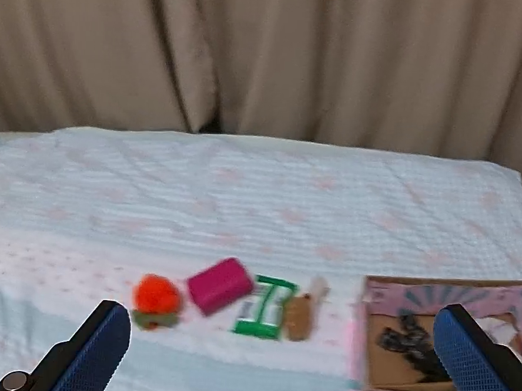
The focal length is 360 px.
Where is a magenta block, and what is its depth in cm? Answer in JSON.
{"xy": [221, 284], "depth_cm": 57.5}
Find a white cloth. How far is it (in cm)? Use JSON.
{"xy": [512, 334], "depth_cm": 51.2}
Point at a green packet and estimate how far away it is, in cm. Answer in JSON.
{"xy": [264, 313], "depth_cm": 56.4}
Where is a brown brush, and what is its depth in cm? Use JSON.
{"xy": [304, 313], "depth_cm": 54.5}
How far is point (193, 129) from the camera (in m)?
0.88
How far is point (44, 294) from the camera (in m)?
0.56
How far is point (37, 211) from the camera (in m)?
0.72
